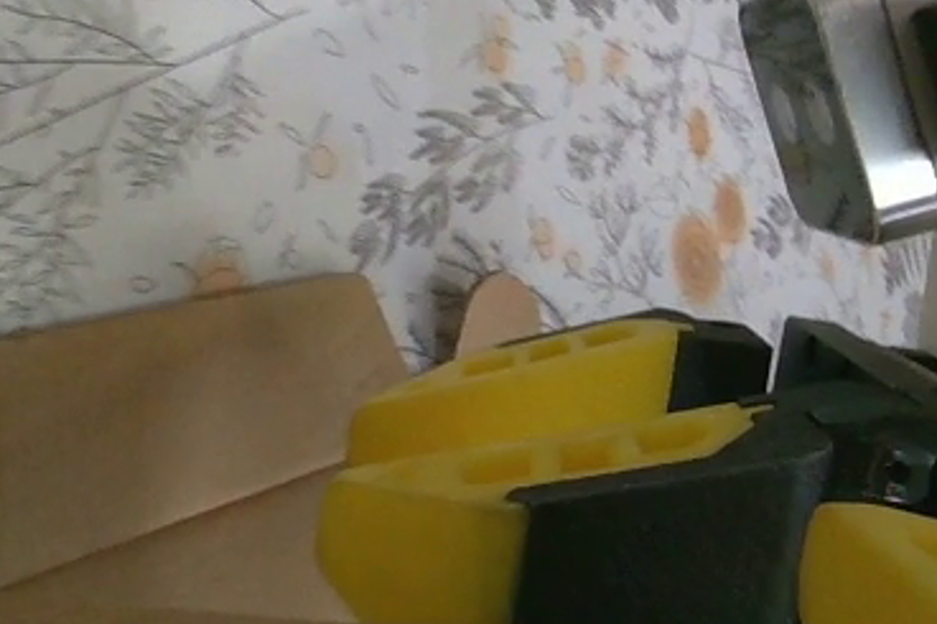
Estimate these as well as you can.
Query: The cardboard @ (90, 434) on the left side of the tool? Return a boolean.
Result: true
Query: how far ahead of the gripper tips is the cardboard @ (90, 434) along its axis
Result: approximately 97mm
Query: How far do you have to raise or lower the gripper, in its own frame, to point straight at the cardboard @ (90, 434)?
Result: 63mm down
